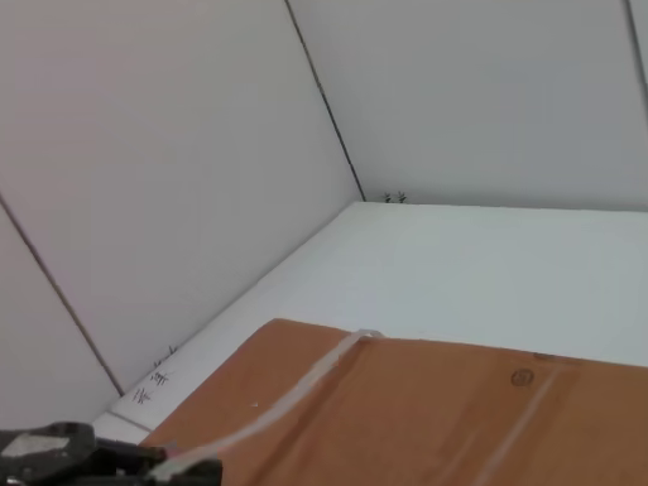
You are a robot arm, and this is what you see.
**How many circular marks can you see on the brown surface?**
There is one circular mark on it.

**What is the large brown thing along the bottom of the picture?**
A piece of cardboard, possibly a box

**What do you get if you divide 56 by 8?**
Dividing 56 by 8 gives 7.

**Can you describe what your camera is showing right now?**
A brown cardboard surface with strips of tape lies on a white surface, with plain pale panels behind it. A few small dark handwritten-looking marks are on the white area, and part of a black gripper shows at the lower left.

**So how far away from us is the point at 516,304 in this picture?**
around 716 mm

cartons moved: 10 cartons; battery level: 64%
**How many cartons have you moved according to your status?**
10 cartons

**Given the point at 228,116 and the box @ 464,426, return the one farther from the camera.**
the point at 228,116

